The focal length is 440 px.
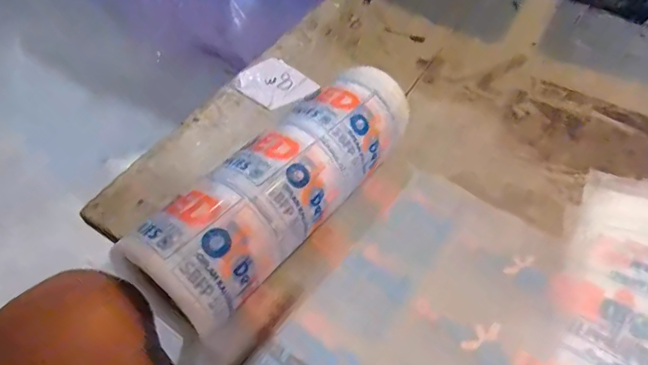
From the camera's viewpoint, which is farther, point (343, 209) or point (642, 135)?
point (642, 135)

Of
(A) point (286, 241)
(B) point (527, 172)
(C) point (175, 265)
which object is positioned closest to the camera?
(C) point (175, 265)

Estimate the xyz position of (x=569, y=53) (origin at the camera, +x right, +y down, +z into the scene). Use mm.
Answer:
(394, -207, 713)

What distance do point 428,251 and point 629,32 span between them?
0.559 m

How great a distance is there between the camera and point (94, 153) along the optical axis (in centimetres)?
149.4

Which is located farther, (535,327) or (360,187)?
(360,187)

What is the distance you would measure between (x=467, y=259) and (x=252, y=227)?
24.0 centimetres

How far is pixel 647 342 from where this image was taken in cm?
41.6

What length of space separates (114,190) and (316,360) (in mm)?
295

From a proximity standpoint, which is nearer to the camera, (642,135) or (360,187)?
(360,187)

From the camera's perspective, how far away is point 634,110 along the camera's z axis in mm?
641

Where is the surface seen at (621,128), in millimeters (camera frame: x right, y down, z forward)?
(413, -75, 617)

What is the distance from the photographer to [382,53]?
2.287ft

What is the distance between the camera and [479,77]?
687 mm

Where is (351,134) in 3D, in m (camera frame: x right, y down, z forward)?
(0.029, -0.051, 0.473)

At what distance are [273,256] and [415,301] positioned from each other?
15.3 cm

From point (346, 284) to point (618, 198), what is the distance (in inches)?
14.11

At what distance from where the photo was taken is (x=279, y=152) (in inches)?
17.00

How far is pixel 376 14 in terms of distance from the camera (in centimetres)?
75.0

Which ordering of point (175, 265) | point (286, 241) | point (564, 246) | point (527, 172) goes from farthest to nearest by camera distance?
point (527, 172)
point (564, 246)
point (286, 241)
point (175, 265)

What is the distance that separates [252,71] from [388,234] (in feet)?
1.026

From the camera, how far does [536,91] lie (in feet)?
2.186

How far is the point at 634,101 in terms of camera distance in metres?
0.649
